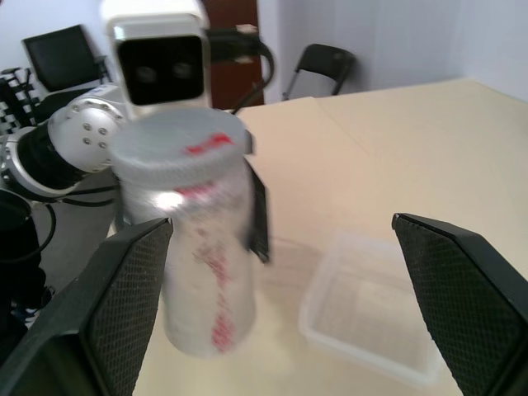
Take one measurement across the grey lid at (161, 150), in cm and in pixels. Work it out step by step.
Actual size ≈ 4.9 cm
Edge pixels: (111, 159), (245, 137)
Size in pixels = sqrt((245 - 111)^2 + (159 - 137)^2) = 136 px
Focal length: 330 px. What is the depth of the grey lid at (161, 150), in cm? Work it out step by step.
Distance from the camera = focal length * actual size / size in pixels = 330 * 4.9 / 136 = 11.9 cm
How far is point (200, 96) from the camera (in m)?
0.17
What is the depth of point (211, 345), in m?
0.15
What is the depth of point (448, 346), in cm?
7.5
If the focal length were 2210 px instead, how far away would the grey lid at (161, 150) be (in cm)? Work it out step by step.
Distance from the camera = focal length * actual size / size in pixels = 2210 * 4.9 / 136 = 79.6 cm
